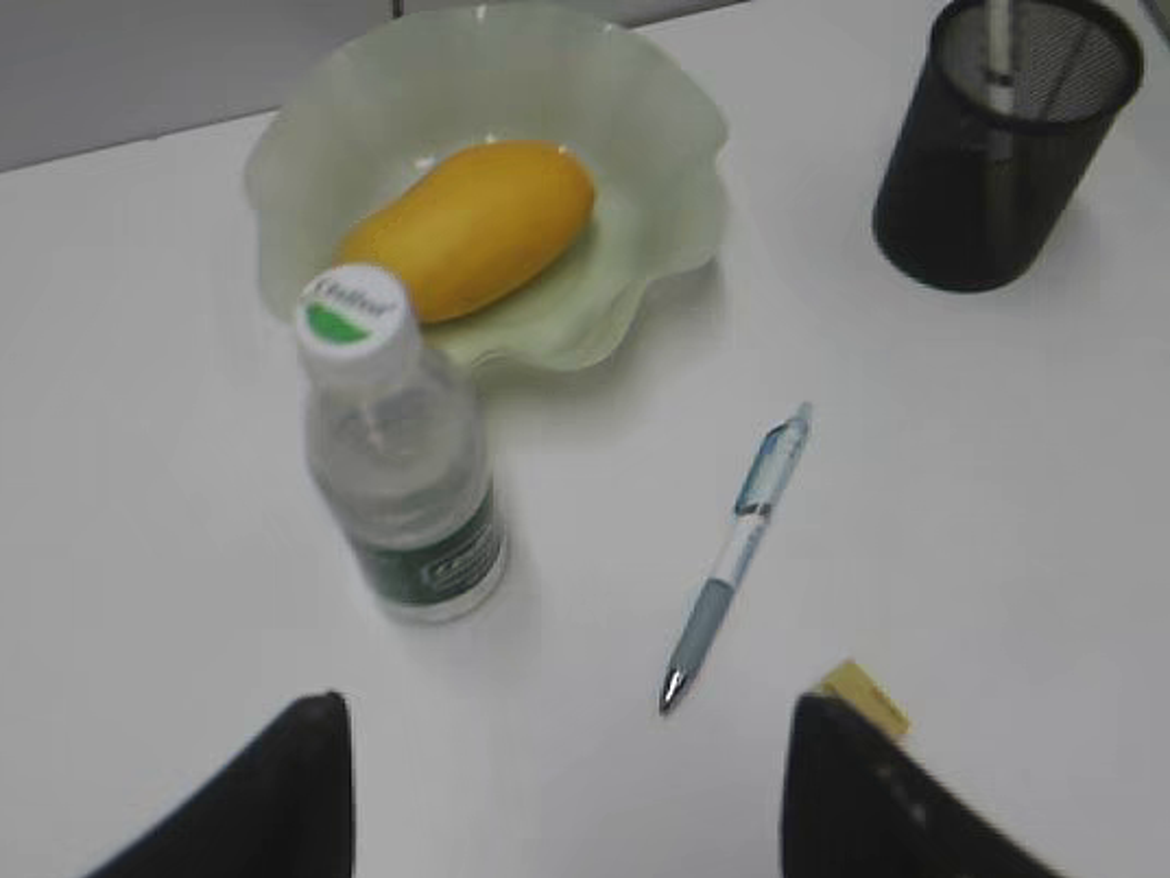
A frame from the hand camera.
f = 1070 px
Question: Measured side to side, is the bottle near (398, 457) larger than 0.09 meters? (Y/N)
Answer: N

